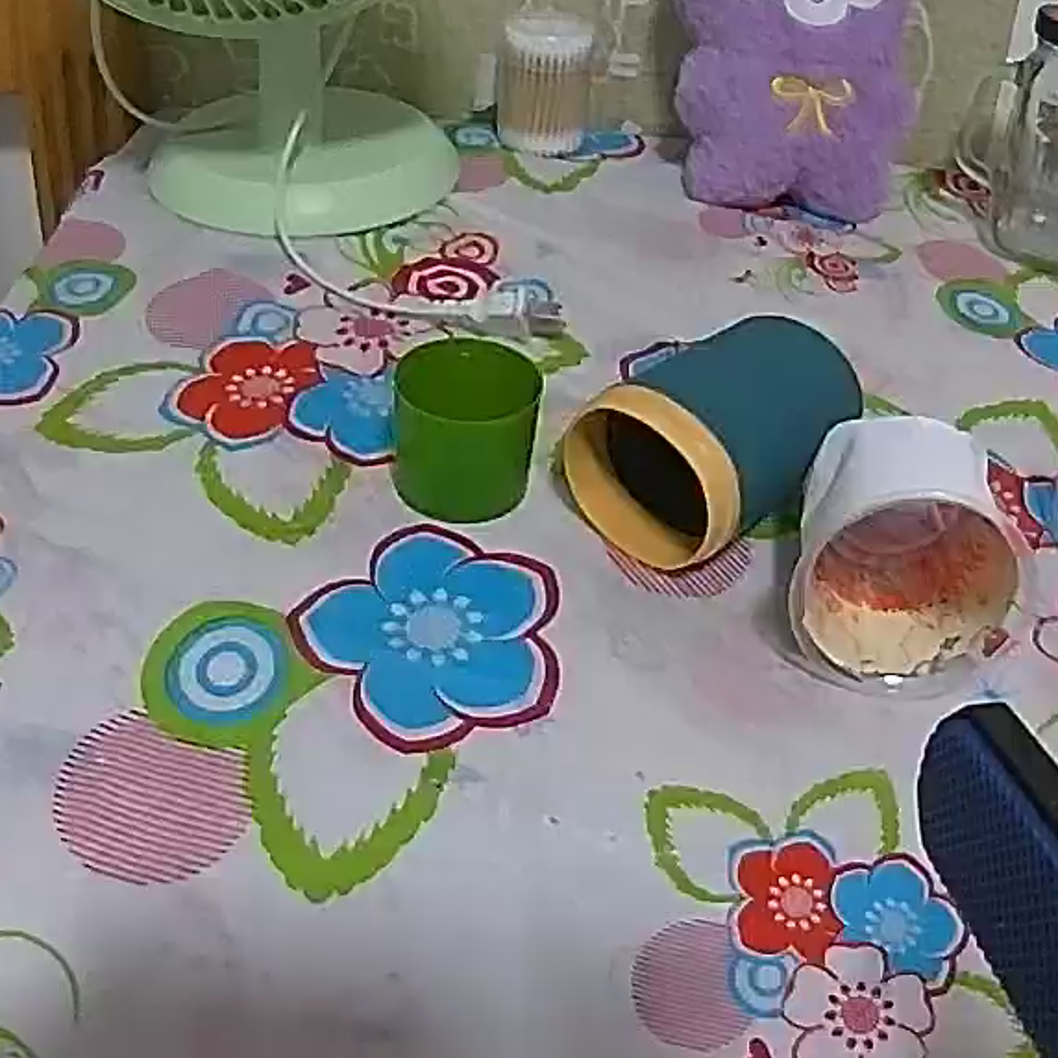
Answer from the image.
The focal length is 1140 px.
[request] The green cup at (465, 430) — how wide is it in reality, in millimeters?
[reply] 49 millimeters.
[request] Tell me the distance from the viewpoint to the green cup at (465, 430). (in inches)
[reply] 15.0 inches.
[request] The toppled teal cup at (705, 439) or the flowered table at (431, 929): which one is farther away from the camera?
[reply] The toppled teal cup.
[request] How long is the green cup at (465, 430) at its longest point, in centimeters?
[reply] 6.9 centimeters.
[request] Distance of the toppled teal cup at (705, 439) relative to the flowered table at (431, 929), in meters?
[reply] 0.174 meters.
